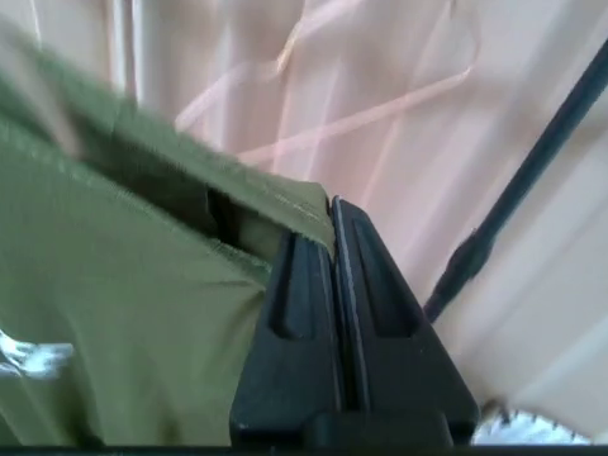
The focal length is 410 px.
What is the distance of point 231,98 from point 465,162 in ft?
1.37

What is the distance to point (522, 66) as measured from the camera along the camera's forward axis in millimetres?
581

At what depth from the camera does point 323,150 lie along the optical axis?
74.8 centimetres

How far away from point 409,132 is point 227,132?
1.083ft

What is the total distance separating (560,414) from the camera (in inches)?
33.40

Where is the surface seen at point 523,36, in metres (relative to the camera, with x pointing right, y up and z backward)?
(0.298, 0.260, -0.556)

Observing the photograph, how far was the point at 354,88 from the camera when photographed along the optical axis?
66.2cm

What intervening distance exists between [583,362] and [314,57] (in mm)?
760

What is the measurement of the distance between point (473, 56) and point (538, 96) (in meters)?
0.12

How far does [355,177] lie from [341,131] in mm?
98

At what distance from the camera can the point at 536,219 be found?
73.1 cm

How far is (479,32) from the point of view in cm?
56.7

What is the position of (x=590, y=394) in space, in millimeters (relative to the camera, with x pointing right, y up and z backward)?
(567, -329, -811)

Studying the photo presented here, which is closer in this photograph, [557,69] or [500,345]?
[557,69]

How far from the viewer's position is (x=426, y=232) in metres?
0.81

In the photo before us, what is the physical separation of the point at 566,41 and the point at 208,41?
522 mm

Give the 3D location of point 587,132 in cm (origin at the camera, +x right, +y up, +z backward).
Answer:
(42.3, 14.3, -61.5)

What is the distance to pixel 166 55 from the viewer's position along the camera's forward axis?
68.9 centimetres

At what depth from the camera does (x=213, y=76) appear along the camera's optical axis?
700 millimetres
